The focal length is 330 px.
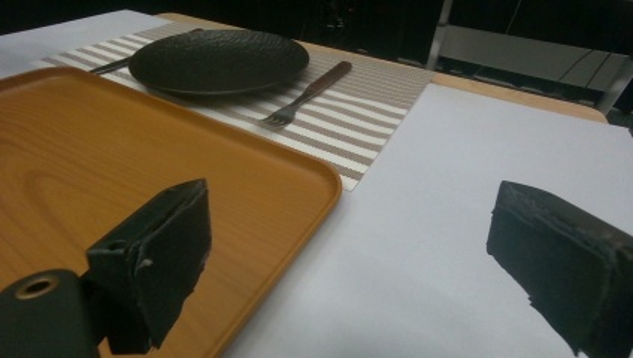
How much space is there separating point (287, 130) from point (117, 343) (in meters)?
0.259

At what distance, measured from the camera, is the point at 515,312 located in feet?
0.590

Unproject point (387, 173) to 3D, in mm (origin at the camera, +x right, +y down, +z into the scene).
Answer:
(59, -4, 268)

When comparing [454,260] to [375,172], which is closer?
[454,260]

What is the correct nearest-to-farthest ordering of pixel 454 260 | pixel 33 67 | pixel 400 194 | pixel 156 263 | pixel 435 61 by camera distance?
1. pixel 156 263
2. pixel 454 260
3. pixel 400 194
4. pixel 33 67
5. pixel 435 61

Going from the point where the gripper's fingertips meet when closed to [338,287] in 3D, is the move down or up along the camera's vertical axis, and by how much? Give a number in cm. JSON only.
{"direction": "down", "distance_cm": 5.6}

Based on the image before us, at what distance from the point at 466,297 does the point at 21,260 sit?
26.0 centimetres

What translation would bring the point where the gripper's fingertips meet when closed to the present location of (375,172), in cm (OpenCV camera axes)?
(4.0, -1.2, 15.6)

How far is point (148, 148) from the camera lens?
0.276 m

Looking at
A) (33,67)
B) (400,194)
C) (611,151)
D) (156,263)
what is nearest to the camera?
(156,263)

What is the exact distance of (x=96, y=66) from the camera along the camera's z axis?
40.8cm

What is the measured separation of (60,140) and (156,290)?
0.293 meters

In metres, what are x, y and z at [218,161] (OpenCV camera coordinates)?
(-0.080, -0.014, 0.266)

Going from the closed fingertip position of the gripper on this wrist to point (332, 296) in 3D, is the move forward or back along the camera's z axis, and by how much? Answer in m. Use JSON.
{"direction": "forward", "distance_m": 0.070}

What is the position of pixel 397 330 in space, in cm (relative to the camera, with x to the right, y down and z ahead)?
(4.3, 8.0, 16.9)

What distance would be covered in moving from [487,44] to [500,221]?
5.645 ft

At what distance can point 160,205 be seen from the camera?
0.074 metres

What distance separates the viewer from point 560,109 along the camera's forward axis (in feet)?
1.263

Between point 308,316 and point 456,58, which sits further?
point 456,58

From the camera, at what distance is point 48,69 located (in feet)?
1.191

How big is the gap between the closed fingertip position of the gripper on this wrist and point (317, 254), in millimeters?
101

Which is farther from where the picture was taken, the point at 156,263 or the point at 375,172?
the point at 375,172

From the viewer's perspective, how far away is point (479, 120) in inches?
13.52

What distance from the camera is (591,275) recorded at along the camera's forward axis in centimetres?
6.1

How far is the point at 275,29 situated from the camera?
5.358 ft

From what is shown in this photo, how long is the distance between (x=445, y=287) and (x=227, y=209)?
148mm

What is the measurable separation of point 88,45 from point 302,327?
0.514 metres
